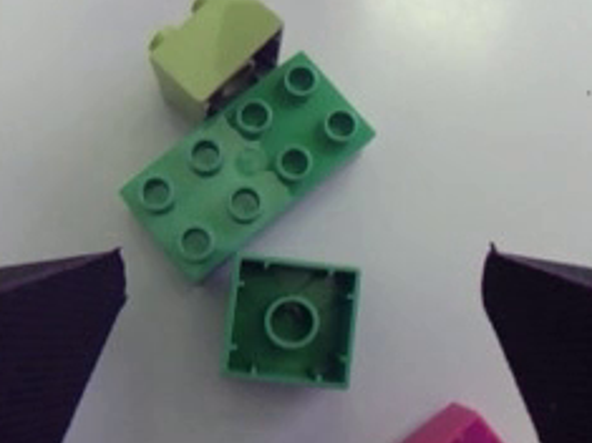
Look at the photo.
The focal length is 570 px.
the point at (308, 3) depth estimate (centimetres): 17
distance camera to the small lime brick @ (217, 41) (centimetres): 14
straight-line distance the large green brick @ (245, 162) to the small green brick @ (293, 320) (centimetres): 4
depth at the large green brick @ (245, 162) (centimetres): 15
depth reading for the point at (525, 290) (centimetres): 10
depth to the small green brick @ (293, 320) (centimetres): 14
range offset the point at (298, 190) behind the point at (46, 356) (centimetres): 6
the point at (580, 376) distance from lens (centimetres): 8
